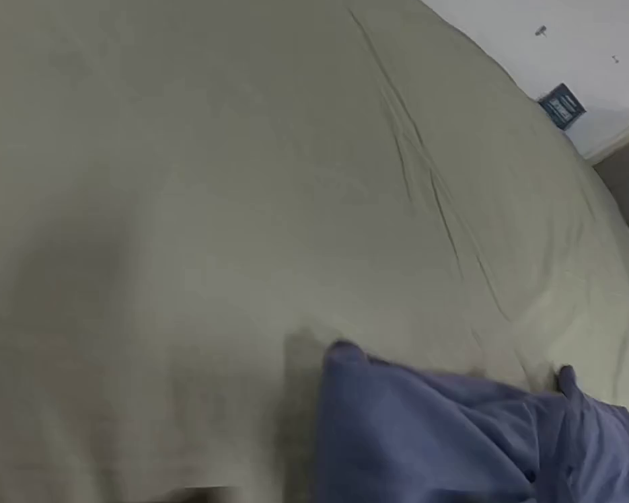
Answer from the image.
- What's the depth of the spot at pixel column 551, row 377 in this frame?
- 29.4 cm
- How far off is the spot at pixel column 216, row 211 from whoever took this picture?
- 18.2 cm
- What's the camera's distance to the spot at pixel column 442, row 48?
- 61.7 cm
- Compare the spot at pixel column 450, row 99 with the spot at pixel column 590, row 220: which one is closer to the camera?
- The spot at pixel column 450, row 99
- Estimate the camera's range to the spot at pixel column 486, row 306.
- 27.4 cm
